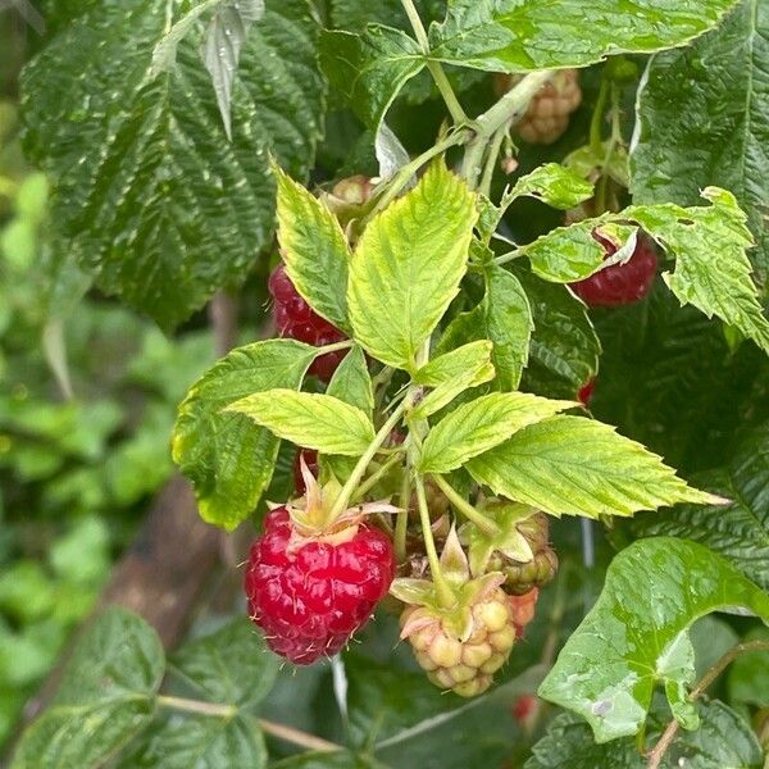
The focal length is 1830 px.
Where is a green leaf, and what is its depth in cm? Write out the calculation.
Location: (582, 471)
Opposite edges: (472, 460), (718, 499)
Size in pixels = sqrt((718 - 472)**2 + (499 - 460)**2) = 249 px
Actual size ~ 3.2 cm
Depth = focal length * actual size / size in pixels = 1830 * 3.2 / 249 = 23.5 cm
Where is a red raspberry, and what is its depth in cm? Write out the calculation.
Location: (314, 586)
Opposite edges: (251, 617), (391, 550)
Size in pixels = sqrt((391 - 251)**2 + (617 - 550)**2) = 155 px
Actual size ~ 2.0 cm
Depth = focal length * actual size / size in pixels = 1830 * 2.0 / 155 = 23.6 cm
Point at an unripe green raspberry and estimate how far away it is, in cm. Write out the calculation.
Location: (464, 649)
Opposite edges: (414, 653), (514, 632)
Size in pixels = sqrt((514 - 414)**2 + (653 - 632)**2) = 102 px
Actual size ~ 1.4 cm
Depth = focal length * actual size / size in pixels = 1830 * 1.4 / 102 = 25.1 cm
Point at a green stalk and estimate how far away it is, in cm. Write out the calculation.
Location: (432, 551)
Opposite edges: (415, 477), (446, 606)
Size in pixels = sqrt((446 - 415)**2 + (606 - 477)**2) = 133 px
Actual size ~ 1.7 cm
Depth = focal length * actual size / size in pixels = 1830 * 1.7 / 133 = 23.4 cm
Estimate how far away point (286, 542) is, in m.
0.24
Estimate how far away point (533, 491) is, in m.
0.23
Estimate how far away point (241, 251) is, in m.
0.31
